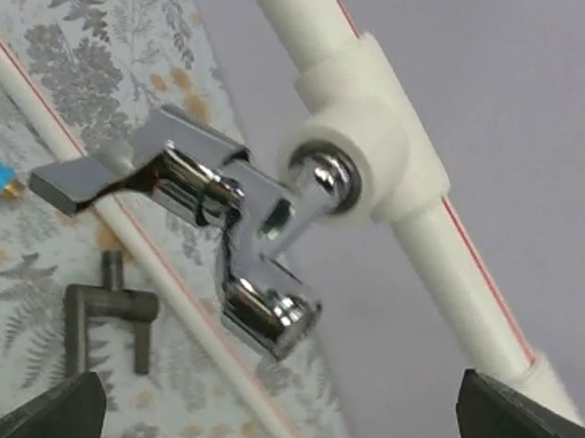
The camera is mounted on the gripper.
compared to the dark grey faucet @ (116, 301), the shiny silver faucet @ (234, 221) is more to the right in this shot.
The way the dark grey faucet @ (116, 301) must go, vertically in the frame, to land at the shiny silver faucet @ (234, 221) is up.
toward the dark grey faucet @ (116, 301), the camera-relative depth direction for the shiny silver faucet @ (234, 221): farther
